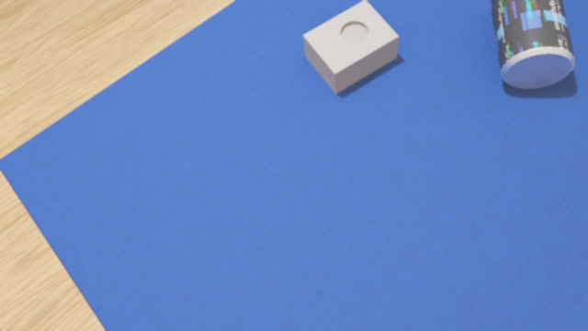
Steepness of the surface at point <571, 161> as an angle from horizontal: 0°
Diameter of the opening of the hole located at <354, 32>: 3.2 cm
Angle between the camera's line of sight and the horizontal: 64°
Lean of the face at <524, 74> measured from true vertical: 0°
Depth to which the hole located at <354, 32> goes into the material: 0.6 cm
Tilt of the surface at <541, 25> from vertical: 88°
